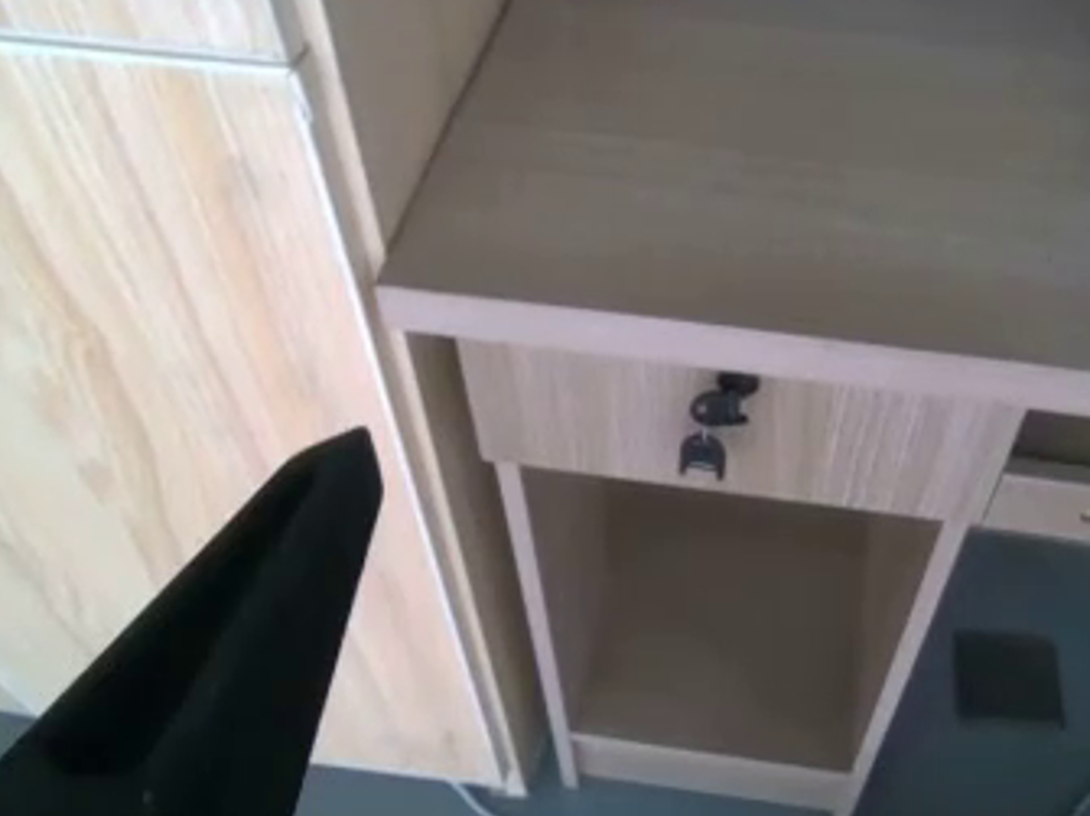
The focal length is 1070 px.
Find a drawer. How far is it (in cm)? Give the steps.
Location: (867, 450)
Edges: (470, 399), (999, 466)
Span in pixels = sqrt((999 - 470)^2 + (466 - 399)^2) = 533 px
Real span: about 29.5 cm
Distance from the camera = focal length * real span / span in pixels = 1070 * 29.5 / 533 = 59.2 cm
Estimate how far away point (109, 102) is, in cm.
43.8
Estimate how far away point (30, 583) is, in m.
0.808
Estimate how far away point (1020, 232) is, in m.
0.576
